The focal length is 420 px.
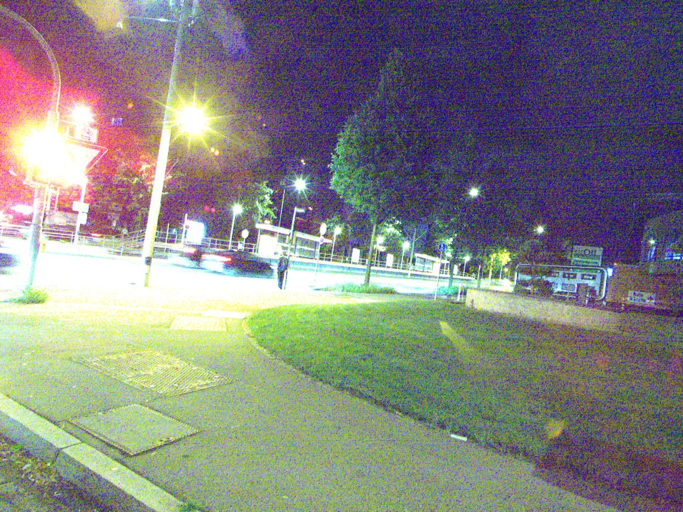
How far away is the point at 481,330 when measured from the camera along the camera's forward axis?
6.51 metres

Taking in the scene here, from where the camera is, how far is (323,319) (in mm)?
8296

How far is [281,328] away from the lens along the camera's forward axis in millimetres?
7678

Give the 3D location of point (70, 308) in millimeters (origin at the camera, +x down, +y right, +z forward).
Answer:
(1010, -5378, 8598)

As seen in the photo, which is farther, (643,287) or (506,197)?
(643,287)

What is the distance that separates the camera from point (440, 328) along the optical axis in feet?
22.2

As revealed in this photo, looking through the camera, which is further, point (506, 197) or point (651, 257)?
point (651, 257)

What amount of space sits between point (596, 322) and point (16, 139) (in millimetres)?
54326

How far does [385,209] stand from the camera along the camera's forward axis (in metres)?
23.5

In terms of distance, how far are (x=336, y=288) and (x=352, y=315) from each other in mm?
13940

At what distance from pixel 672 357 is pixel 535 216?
58.2m

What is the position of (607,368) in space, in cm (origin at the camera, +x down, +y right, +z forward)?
(139, 343, 525)

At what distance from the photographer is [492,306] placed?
8093 mm

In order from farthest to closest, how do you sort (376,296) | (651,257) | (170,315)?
1. (651,257)
2. (376,296)
3. (170,315)

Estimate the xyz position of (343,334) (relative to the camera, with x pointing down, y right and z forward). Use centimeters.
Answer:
(123, 4, 685)

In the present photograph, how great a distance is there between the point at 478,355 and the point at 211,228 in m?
64.3

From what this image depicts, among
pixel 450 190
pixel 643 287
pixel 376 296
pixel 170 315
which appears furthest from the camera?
pixel 643 287

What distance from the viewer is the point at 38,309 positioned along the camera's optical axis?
8.03 m

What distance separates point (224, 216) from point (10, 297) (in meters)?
52.2

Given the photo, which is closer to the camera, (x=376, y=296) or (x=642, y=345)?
(x=642, y=345)

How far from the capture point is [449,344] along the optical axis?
6069 mm

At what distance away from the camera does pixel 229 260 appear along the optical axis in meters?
23.9

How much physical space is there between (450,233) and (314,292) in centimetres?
1867
